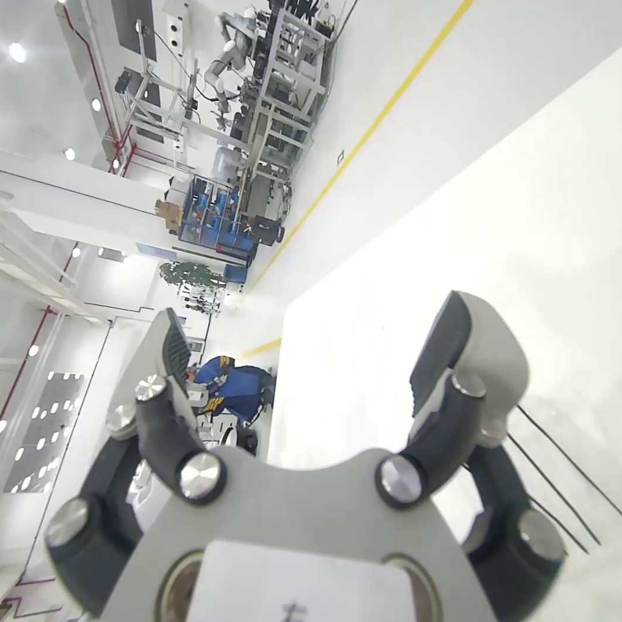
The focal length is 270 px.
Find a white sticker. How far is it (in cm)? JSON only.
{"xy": [281, 586], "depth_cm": 4.3}
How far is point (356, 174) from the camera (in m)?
2.167
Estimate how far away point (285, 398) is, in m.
0.730
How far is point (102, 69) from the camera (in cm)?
513.7
